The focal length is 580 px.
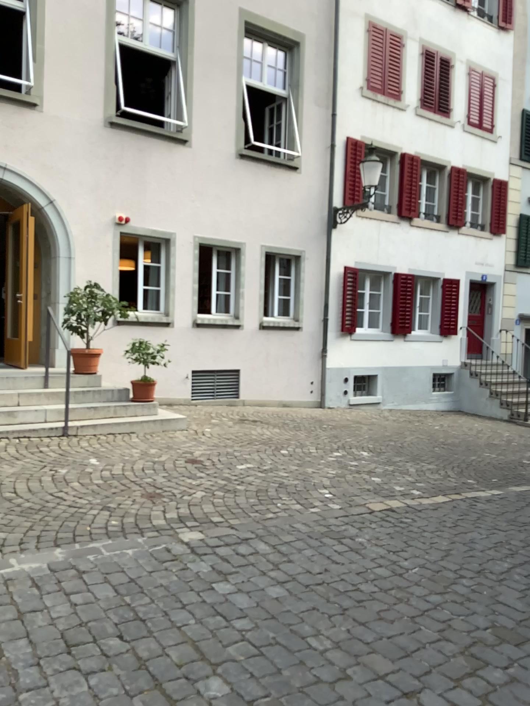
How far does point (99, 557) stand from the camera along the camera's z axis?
139 inches

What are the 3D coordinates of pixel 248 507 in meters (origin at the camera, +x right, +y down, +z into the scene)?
(-0.14, 1.28, 4.77)

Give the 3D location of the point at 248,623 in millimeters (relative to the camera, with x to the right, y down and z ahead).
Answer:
(-86, 1323, 2826)

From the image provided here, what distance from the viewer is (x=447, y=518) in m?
4.83

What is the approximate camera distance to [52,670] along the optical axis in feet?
7.66

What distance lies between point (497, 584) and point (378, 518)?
4.36 ft

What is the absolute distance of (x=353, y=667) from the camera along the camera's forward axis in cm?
251

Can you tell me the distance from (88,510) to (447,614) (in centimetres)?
263

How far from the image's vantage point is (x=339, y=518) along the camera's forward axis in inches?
183

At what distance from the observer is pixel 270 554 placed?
3.80m

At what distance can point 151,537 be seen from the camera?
392 cm

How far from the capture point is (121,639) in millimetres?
2586

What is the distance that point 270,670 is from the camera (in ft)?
8.00

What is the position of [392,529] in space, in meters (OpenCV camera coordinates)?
(0.96, 1.37, 4.46)
